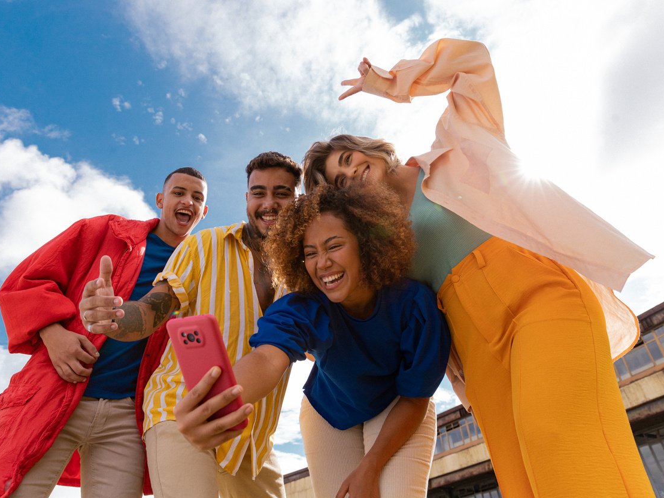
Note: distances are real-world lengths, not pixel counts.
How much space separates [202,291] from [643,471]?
2265 millimetres

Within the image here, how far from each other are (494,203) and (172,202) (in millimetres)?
2530

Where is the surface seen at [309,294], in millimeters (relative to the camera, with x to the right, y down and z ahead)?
(-116, 240, 2437)

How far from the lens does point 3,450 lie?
2357 millimetres

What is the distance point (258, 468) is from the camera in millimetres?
2694

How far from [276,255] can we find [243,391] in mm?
982

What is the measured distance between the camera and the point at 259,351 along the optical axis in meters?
1.94

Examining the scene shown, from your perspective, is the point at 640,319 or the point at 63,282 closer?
the point at 63,282

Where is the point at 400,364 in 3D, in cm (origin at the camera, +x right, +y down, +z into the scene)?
(37, 62, 250)

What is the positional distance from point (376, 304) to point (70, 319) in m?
1.85

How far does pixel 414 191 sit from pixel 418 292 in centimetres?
72

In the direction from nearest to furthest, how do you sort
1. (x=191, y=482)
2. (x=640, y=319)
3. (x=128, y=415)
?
(x=191, y=482)
(x=128, y=415)
(x=640, y=319)

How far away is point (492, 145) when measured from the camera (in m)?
2.41

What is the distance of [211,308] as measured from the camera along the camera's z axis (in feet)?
8.98

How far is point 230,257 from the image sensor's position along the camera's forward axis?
305cm

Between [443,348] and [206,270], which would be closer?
[443,348]

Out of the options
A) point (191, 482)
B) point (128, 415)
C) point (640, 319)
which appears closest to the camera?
point (191, 482)

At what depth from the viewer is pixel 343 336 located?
2.43m

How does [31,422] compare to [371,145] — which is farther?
[371,145]

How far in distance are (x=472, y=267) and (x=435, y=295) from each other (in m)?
0.30

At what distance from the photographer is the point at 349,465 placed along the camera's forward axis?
2688mm

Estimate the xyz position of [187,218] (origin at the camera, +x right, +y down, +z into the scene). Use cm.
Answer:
(-115, -24, 370)

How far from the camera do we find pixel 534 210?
212 centimetres
